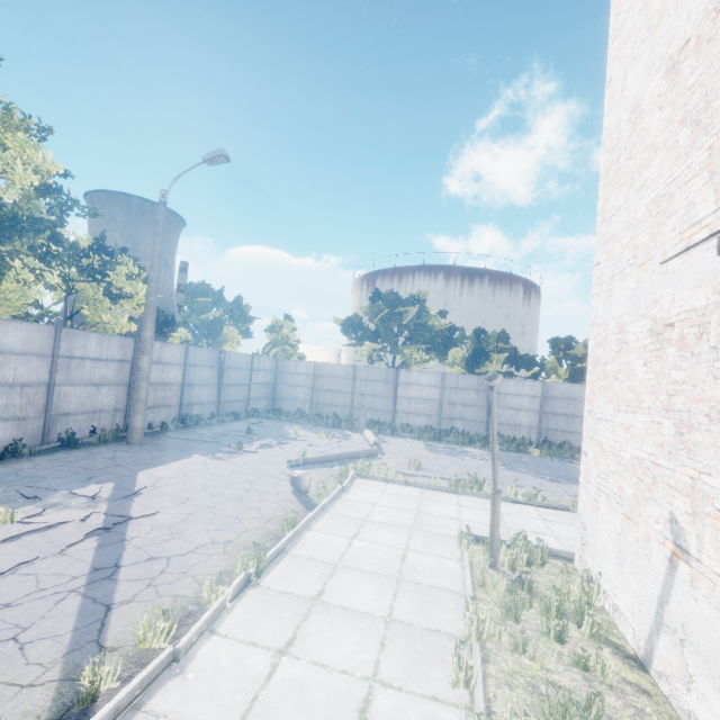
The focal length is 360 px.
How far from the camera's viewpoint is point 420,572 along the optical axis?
586 cm

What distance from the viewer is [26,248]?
10.2 m

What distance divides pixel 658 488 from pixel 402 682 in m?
3.62

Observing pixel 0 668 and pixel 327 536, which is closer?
pixel 0 668

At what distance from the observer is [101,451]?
11172mm

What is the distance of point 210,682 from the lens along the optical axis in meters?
3.50

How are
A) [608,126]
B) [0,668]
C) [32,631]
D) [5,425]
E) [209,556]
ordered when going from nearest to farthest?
1. [0,668]
2. [32,631]
3. [209,556]
4. [608,126]
5. [5,425]

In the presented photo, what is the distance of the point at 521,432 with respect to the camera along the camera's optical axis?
2161cm

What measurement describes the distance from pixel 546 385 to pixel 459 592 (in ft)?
61.8

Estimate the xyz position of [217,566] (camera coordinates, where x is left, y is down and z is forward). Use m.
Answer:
(2.17, 3.15, 5.49)

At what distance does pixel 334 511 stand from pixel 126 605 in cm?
433

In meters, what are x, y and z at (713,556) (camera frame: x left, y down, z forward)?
(-3.27, 1.82, 3.33)

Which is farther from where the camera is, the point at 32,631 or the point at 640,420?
the point at 640,420

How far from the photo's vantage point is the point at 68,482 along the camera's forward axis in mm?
8281

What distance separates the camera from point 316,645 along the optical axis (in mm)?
4094

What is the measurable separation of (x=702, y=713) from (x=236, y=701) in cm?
429

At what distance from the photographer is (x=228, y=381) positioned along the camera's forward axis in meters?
20.3

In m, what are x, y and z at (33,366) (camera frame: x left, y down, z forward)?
(9.67, 0.18, 10.65)

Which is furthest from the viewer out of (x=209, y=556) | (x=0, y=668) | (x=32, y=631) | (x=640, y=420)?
(x=209, y=556)

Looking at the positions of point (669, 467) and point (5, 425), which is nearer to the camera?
point (669, 467)

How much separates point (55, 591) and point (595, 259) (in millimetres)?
9894

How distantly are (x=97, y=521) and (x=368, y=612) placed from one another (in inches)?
204

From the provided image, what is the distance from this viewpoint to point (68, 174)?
12.4 metres
